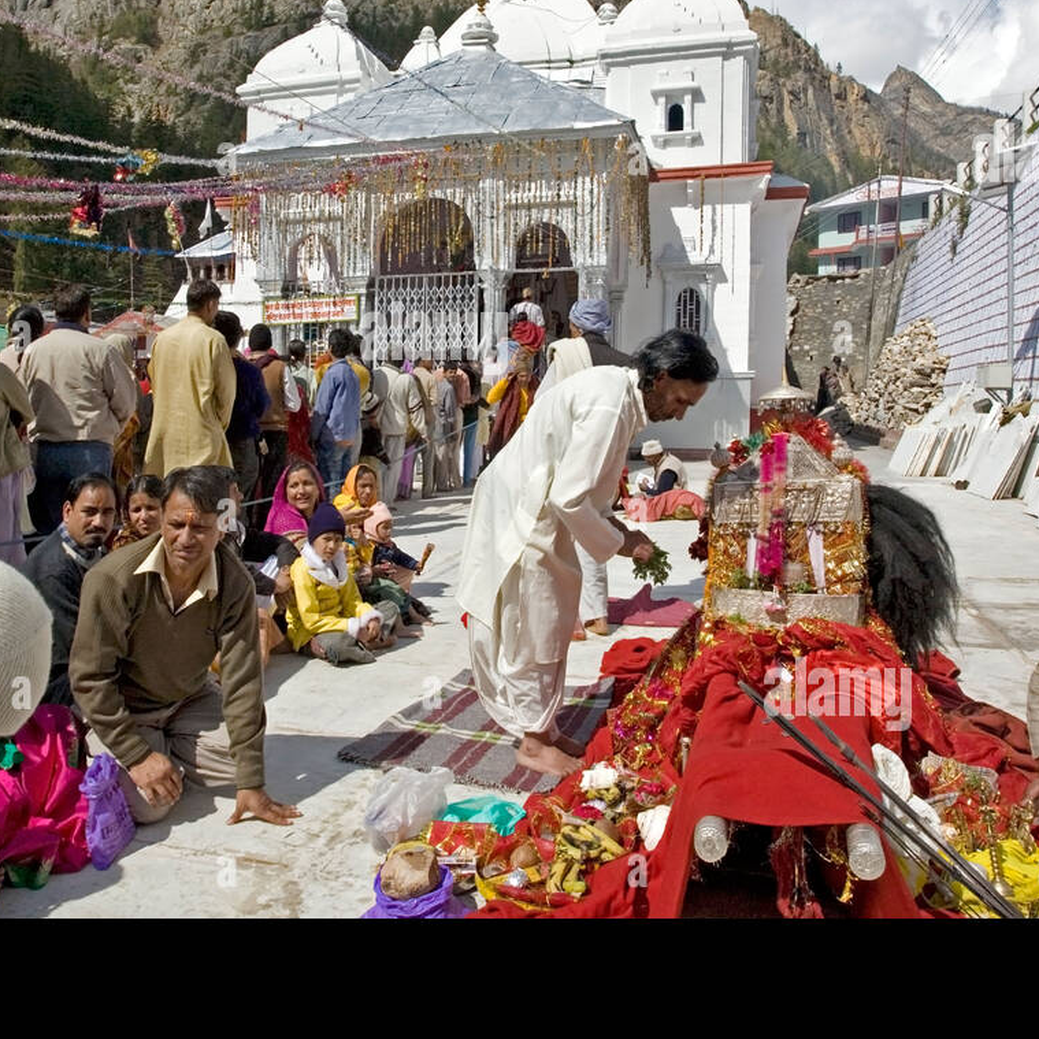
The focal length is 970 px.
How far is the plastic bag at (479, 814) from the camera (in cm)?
303.7
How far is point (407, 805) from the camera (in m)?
2.939
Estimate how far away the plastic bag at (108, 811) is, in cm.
290.8
